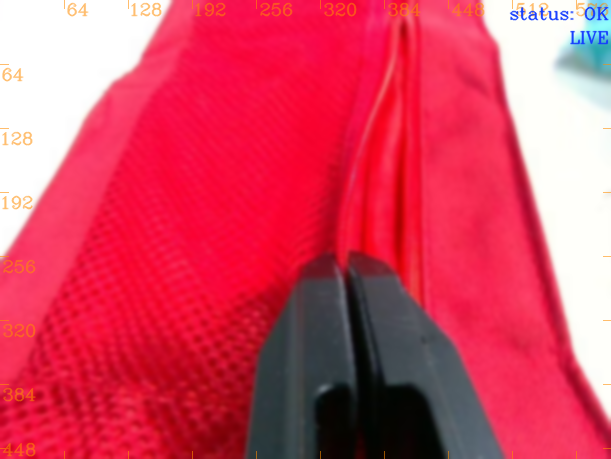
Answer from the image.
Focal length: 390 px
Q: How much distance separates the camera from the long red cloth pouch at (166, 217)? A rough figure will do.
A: ~5 in
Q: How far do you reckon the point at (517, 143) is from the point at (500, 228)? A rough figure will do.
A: ~2 in
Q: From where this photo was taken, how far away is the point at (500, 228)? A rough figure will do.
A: ~5 in
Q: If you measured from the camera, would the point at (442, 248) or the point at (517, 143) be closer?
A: The point at (442, 248)
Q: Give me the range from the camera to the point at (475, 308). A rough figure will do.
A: ~4 in
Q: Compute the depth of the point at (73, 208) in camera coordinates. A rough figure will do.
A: ~5 in
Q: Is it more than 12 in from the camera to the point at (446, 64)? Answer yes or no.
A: No
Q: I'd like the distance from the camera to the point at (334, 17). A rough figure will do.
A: ~6 in
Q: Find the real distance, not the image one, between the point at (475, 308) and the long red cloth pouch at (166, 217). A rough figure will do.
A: ~4 in
